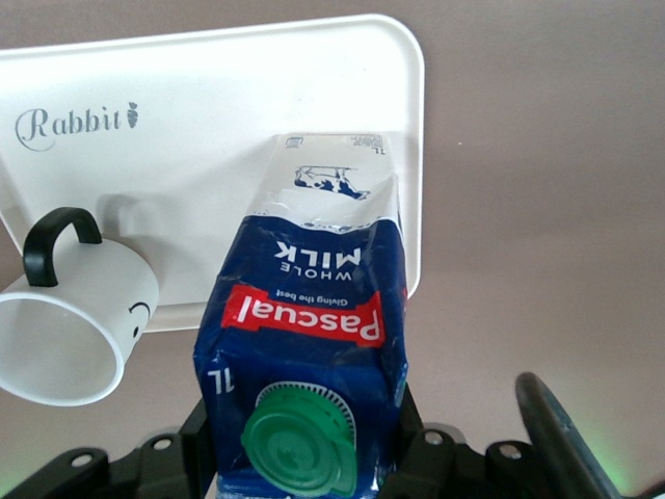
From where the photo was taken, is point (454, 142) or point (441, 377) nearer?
point (454, 142)

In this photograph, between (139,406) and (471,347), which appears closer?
(471,347)

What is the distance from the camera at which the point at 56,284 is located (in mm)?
245

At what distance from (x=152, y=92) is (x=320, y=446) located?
0.808ft

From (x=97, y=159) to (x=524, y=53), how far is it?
29.8 cm

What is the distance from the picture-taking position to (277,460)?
11.5cm

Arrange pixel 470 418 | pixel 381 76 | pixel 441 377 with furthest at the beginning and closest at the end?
pixel 470 418, pixel 441 377, pixel 381 76

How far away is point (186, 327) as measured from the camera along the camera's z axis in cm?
34.8

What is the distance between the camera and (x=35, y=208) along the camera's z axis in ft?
0.971

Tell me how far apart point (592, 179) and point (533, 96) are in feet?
0.277

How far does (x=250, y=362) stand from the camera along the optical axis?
0.117 metres

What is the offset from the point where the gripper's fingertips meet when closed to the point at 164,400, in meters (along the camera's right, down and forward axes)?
(-0.161, 0.091, 0.238)

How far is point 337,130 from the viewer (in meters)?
0.275

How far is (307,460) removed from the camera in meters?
0.114

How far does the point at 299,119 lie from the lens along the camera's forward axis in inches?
10.68

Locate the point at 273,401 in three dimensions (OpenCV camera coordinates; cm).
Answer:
(-1.7, 4.2, 11.2)

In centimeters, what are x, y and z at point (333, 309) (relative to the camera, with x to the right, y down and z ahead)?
(-0.1, 1.9, 13.4)

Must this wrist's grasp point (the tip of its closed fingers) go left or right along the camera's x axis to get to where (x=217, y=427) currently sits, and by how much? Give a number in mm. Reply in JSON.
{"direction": "left", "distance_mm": 26}

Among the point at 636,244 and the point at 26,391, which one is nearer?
the point at 26,391

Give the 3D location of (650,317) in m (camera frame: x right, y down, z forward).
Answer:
(0.294, 0.062, 0.370)

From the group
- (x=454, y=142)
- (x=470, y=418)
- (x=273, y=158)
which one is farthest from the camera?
(x=470, y=418)

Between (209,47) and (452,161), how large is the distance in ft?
0.592

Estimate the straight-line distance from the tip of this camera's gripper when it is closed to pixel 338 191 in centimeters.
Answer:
9.9

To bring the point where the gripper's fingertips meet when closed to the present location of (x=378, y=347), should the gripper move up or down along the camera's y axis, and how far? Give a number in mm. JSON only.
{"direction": "up", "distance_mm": 31}

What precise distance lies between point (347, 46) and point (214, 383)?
0.712 feet

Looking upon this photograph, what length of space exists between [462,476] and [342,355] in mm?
44

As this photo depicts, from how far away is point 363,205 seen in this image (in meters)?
0.193
